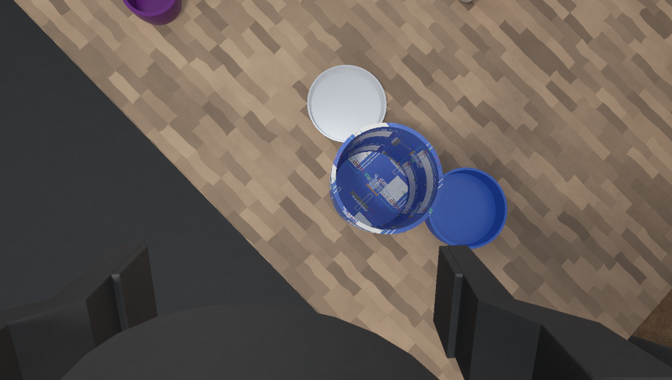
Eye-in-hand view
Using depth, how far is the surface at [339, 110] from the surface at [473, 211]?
17.8 cm.
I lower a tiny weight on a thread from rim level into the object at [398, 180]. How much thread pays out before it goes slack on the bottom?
9.8 cm.
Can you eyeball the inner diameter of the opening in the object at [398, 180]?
8.6 cm.
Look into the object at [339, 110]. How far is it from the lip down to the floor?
1.0 cm.
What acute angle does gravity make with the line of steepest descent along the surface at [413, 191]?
3°.
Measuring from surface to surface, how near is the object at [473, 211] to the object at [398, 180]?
1.2 cm.
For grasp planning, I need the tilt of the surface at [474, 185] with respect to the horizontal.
0°.
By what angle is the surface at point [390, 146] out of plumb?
2°.
